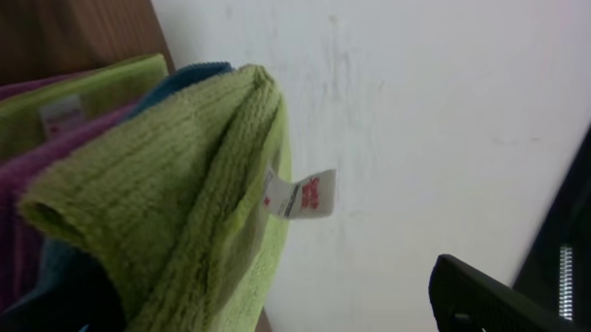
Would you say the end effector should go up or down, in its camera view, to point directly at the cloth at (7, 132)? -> up
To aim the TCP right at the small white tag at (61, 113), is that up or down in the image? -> up
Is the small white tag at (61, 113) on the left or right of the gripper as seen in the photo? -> left
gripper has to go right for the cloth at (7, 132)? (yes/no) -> No.
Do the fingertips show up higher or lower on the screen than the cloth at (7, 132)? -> Lower.
